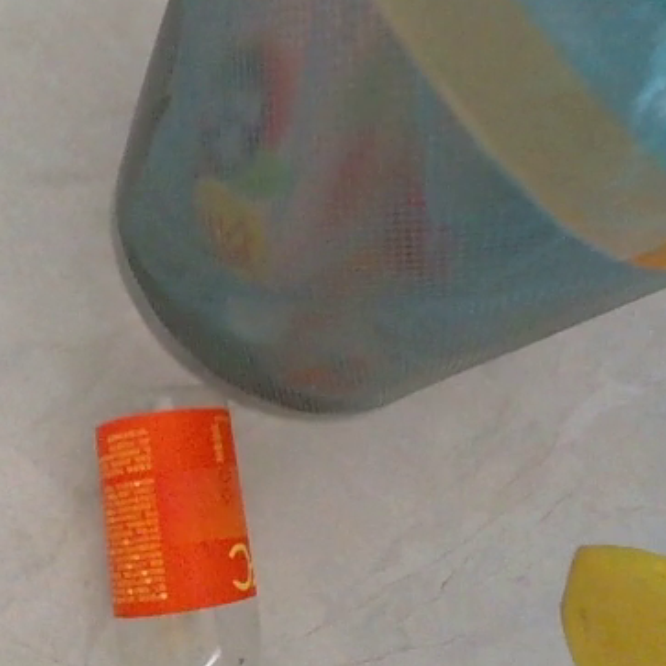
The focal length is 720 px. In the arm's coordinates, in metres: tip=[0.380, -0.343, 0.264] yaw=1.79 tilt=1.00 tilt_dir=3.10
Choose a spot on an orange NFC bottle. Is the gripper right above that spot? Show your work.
Orange NFC bottle: pixel (178, 540)
Where the gripper would land: (14, 659)
Offset right in the picture ≈ 0.048 m
Offset up in the picture ≈ 0.040 m
Picture right, in the arm's axes = (cos(yaw), sin(yaw)) = (cos(1.79), sin(1.79)) = (-0.217, 0.976)
Picture up, in the arm's axes = (-sin(yaw), cos(yaw)) = (-0.976, -0.217)
Move = offset right · picture right + offset up · picture up = 0.048 · (-0.217, 0.976) + 0.040 · (-0.976, -0.217) = (-0.049, 0.038) m
Goal = tip + move = (0.380, -0.343) + (-0.049, 0.038) = (0.331, -0.305) m
Distance to move = √((-0.049)² + 0.038²) = 0.062 m
Lined up (within 0.02 m)? 0.062 ≥ 0.02, so no
